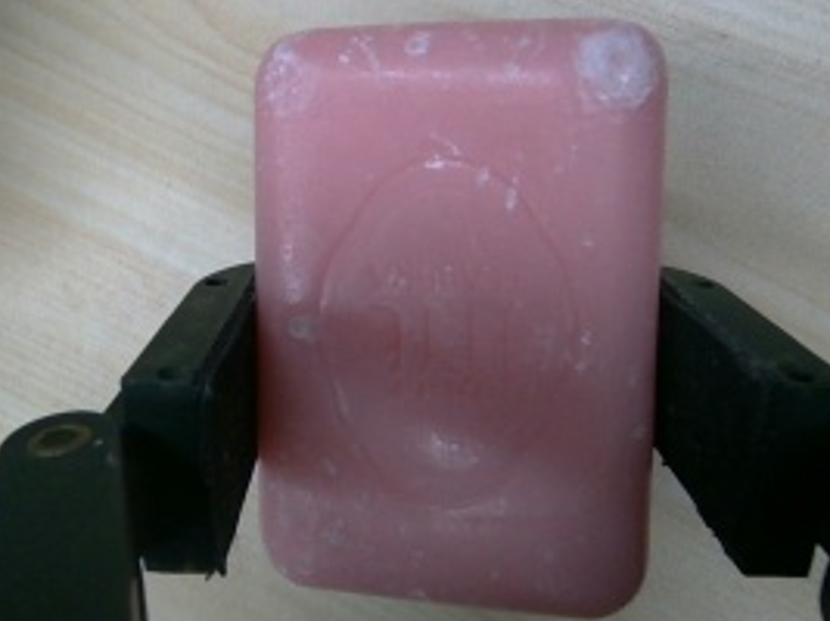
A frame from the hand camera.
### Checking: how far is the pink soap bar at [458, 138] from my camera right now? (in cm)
It's 7.9 cm away.

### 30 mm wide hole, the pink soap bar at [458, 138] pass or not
No

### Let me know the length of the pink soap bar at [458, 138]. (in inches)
around 2.8 in

